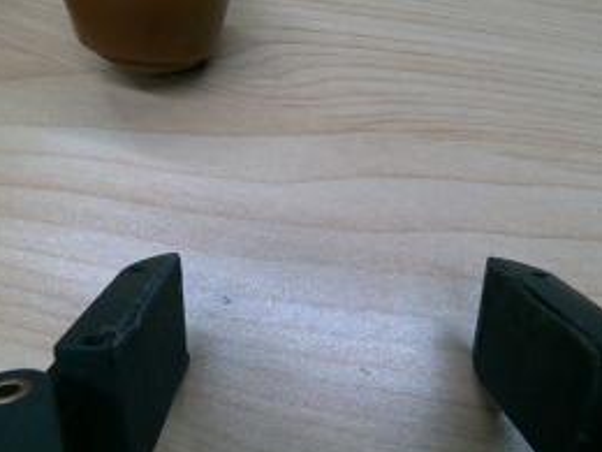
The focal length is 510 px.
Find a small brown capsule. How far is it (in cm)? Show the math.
Location: (144, 26)
Opposite edges: (77, 35), (218, 35)
Size in pixels = 218 - 77 = 141 px
Actual size ≈ 3.6 cm
Distance = focal length * actual size / size in pixels = 510 * 3.6 / 141 = 13.0 cm
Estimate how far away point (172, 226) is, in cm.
12.2
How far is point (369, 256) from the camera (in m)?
0.118
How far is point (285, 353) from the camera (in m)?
0.106
